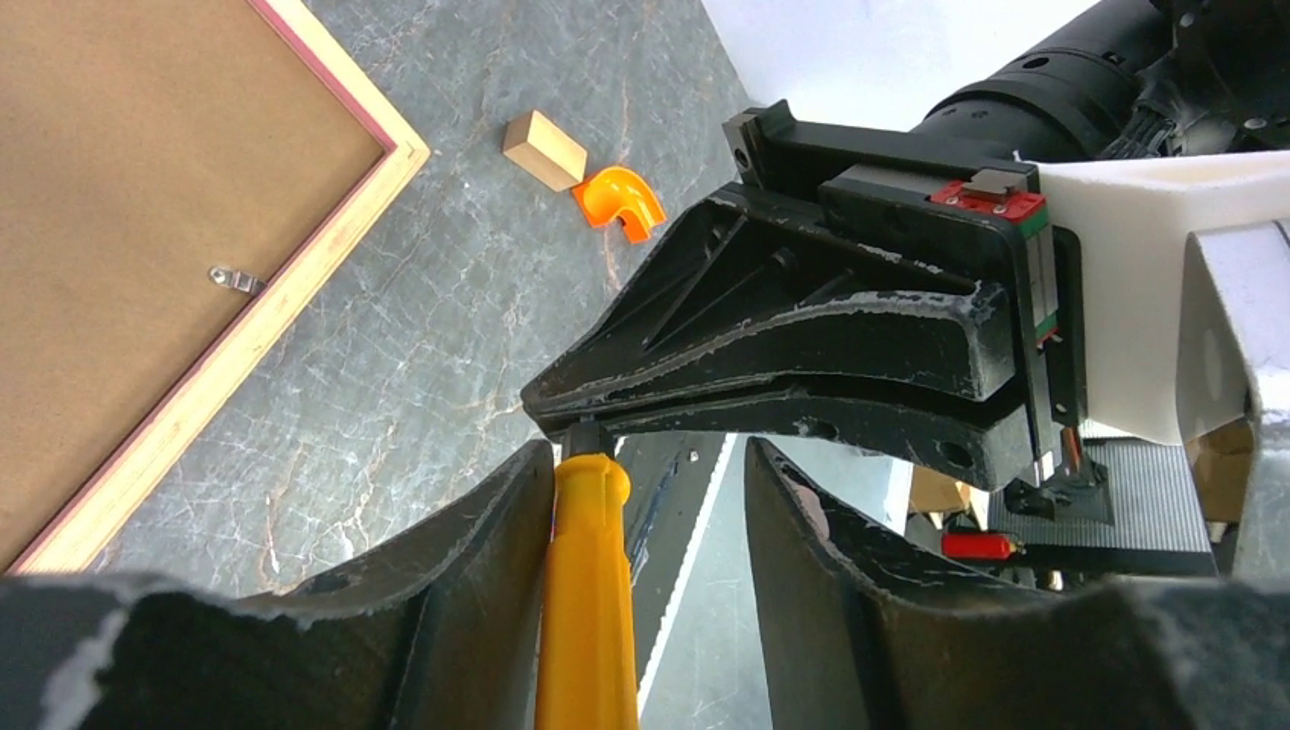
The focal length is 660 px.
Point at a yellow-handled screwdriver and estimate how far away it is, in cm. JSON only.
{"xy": [589, 637], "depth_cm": 10.4}
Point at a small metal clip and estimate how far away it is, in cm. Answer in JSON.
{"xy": [235, 280], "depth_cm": 27.5}
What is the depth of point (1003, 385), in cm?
13.1
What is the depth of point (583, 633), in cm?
10.5
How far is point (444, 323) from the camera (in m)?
0.37
